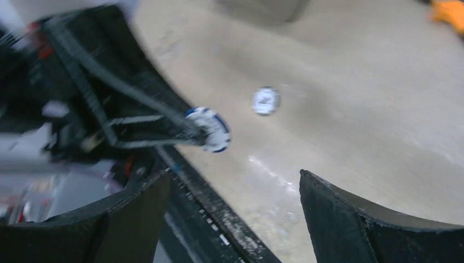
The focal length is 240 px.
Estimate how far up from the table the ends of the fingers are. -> about 14.8 cm
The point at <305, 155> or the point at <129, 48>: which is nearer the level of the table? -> the point at <305, 155>
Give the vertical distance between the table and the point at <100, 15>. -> about 20.4 cm
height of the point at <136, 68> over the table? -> about 17.9 cm
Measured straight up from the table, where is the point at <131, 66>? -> about 18.2 cm
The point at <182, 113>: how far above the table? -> about 15.7 cm
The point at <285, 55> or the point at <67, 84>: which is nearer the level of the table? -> the point at <285, 55>
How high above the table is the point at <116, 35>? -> about 19.2 cm
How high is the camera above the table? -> about 26.5 cm
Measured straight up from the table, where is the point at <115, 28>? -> about 19.3 cm
